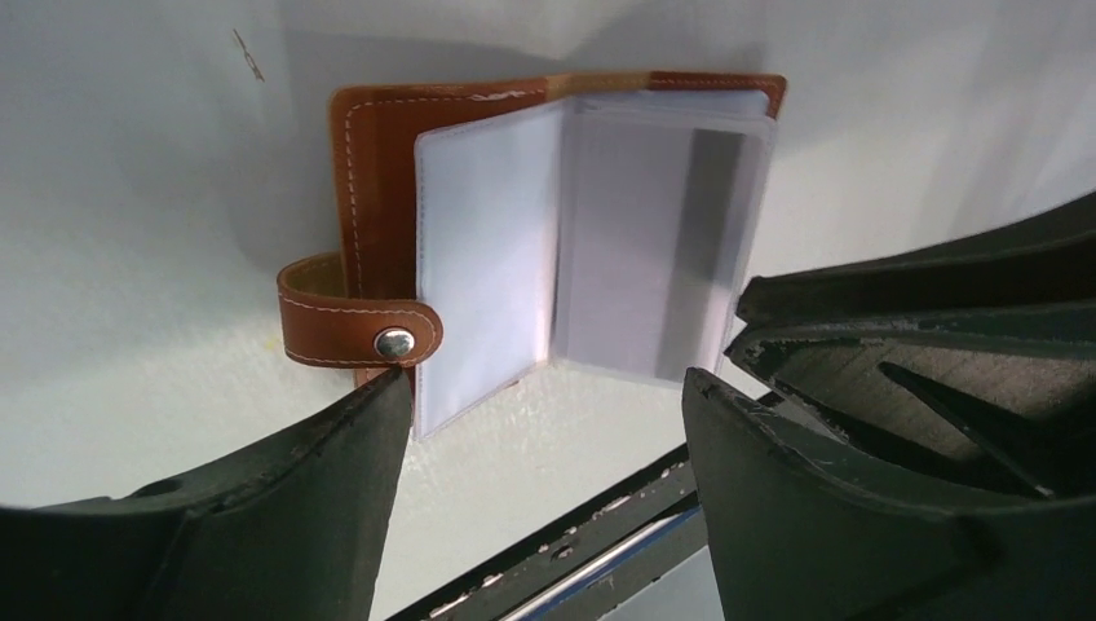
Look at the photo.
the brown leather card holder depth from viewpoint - 13 cm.
